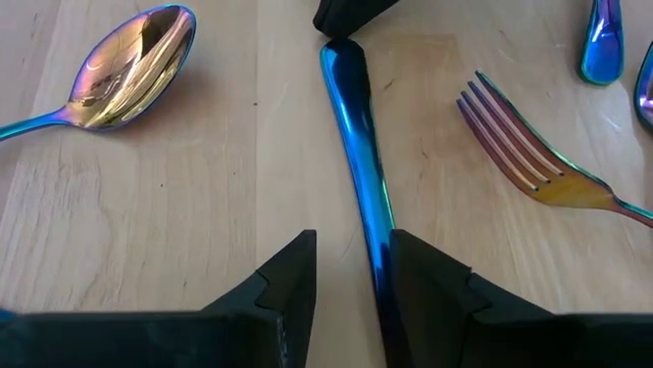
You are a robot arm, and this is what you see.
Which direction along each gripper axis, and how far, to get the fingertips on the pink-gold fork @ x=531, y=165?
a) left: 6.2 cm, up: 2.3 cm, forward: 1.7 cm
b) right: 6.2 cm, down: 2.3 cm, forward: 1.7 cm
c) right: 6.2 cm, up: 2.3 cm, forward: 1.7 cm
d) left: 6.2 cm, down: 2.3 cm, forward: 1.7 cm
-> c)
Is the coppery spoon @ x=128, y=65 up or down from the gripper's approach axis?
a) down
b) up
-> b)
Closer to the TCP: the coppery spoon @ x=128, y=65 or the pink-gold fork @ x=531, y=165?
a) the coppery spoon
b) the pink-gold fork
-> b)
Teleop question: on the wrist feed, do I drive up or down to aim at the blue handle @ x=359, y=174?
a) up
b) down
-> a)
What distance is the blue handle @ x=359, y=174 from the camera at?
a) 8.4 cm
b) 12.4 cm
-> b)
